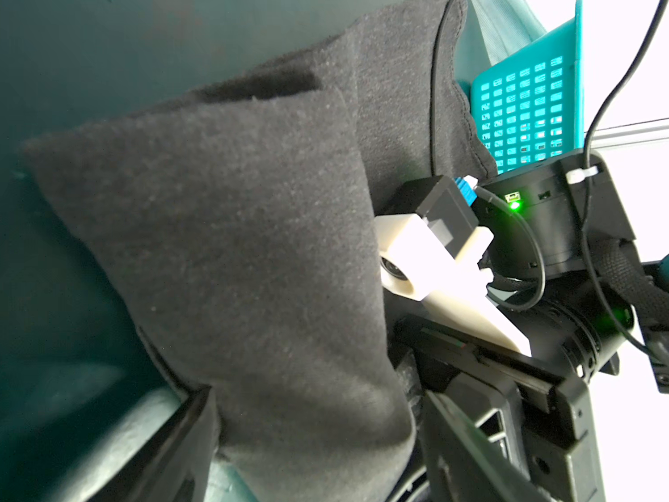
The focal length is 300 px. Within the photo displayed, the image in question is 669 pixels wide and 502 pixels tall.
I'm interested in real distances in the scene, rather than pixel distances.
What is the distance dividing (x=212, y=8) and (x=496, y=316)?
16.2 centimetres

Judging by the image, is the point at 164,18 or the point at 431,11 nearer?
the point at 164,18

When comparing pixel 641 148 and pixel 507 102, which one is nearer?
pixel 507 102

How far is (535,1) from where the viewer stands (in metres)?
0.41

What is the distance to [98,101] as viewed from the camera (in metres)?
0.08

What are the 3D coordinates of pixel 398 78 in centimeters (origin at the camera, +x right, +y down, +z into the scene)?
(3.4, -8.6, 16.0)

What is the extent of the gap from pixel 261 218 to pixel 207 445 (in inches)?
2.62

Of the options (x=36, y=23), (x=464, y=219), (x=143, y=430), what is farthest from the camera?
(x=464, y=219)

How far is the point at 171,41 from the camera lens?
0.316ft

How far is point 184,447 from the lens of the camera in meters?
0.07

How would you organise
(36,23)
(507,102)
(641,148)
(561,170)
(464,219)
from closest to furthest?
(36,23) < (464,219) < (561,170) < (507,102) < (641,148)

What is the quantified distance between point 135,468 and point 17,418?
37 mm

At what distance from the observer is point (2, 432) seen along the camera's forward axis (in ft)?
0.23

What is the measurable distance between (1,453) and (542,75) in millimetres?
422

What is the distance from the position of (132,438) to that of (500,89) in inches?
16.02

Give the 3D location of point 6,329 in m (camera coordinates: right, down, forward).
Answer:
(-0.080, 0.018, 0.069)

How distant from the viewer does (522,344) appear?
13.9 centimetres

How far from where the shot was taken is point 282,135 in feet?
0.28

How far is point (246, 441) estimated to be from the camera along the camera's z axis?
98 millimetres

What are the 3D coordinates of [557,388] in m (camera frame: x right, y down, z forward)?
(0.086, 0.050, 0.121)

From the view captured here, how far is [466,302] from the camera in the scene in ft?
0.43

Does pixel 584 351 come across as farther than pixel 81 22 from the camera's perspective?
Yes

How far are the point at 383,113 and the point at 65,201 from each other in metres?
0.14
